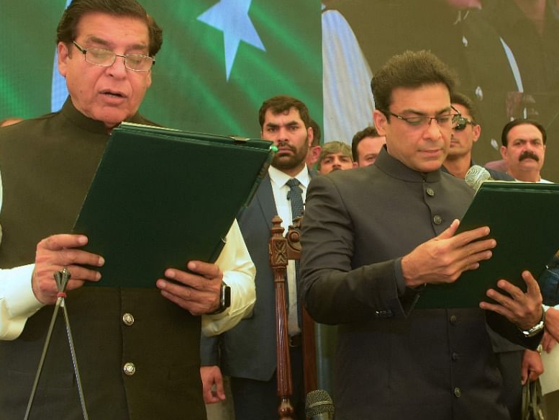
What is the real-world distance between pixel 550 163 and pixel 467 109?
2.90 meters

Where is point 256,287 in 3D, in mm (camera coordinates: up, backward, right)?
(-294, -3191, -88)

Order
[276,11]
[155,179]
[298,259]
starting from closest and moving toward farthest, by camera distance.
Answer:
[155,179] < [298,259] < [276,11]

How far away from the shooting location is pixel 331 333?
246 cm

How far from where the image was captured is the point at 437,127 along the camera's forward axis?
6.88 feet

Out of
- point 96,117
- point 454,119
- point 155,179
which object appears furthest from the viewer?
point 454,119

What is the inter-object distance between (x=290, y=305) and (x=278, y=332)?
42cm

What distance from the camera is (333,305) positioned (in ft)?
6.25

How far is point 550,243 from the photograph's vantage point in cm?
178

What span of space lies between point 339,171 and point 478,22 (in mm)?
4168

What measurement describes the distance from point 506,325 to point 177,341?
0.80 metres

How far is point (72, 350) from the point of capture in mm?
1443

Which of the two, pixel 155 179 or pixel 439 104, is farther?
pixel 439 104

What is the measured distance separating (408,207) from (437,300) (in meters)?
0.31

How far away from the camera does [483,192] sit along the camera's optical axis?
5.32ft

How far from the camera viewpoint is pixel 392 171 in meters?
2.13

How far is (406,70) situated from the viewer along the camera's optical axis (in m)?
2.12

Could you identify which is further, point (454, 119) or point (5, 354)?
point (454, 119)

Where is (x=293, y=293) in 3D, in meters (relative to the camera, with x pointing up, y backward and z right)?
(-0.33, -3.28, 0.06)

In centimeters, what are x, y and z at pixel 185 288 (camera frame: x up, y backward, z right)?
(-15, -164, -18)

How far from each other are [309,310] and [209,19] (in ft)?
11.4

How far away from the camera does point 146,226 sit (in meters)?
1.52

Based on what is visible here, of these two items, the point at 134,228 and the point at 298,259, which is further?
the point at 298,259
